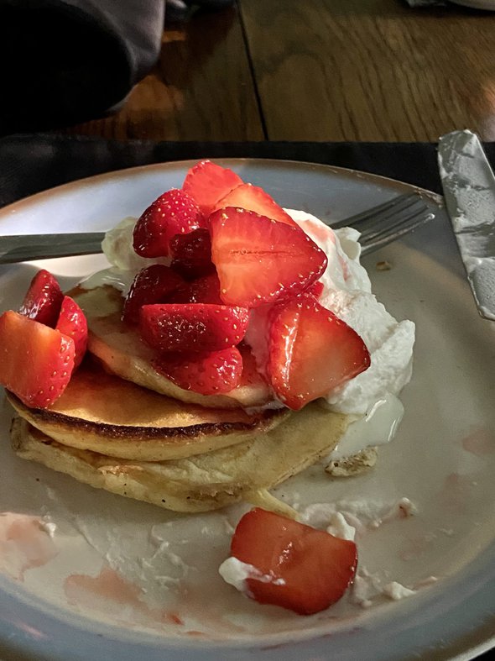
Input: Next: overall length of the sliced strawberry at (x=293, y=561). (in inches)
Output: about 1.3 inches
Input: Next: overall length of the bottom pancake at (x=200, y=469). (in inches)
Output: about 3.7 inches
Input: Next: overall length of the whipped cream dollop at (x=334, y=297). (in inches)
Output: about 4.1 inches
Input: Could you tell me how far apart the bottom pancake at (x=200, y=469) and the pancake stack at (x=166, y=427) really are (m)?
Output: about 0.017 meters
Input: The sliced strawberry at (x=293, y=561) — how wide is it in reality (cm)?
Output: about 2.3 centimeters
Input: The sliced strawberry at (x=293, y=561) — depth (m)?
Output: about 0.285 meters
